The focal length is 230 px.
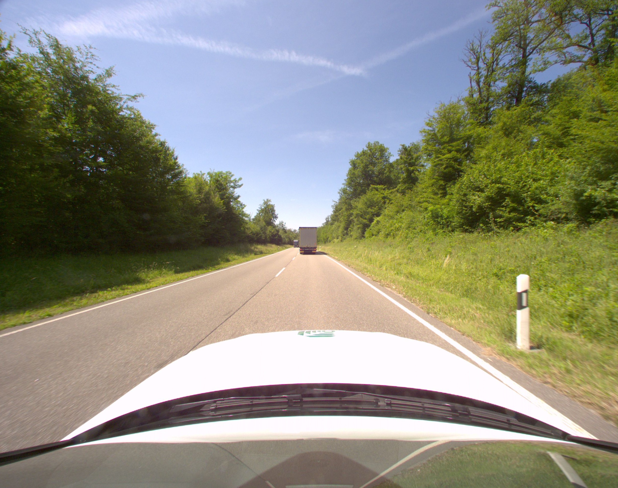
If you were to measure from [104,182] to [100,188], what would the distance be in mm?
2191

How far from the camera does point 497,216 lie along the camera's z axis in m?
12.5

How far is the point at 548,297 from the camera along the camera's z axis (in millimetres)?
4879

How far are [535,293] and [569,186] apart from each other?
252 inches

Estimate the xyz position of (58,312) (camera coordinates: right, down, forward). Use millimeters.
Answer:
(-6084, 1649, 5515)

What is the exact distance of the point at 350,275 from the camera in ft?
36.1

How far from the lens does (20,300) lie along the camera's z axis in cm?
640

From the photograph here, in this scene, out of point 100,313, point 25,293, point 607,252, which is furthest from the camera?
point 25,293

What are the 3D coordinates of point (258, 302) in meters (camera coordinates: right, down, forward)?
(-1.47, 1.57, 6.19)

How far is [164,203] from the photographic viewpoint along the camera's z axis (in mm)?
17373

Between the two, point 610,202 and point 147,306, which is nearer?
point 147,306

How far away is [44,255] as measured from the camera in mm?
11644

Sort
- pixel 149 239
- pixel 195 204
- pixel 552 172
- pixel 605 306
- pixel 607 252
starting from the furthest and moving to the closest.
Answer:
pixel 195 204, pixel 149 239, pixel 552 172, pixel 607 252, pixel 605 306

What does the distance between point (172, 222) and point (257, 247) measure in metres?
24.1

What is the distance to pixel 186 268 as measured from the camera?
15.1 metres

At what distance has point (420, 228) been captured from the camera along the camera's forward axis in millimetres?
21106

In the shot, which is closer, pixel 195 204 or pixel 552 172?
pixel 552 172

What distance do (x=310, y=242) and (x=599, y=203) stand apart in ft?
87.9

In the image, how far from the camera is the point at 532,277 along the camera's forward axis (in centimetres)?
683

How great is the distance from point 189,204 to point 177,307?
2202cm

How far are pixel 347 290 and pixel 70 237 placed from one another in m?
15.8

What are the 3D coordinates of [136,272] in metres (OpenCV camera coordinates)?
(-9.48, 1.59, 12.43)

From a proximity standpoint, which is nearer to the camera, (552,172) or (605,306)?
(605,306)
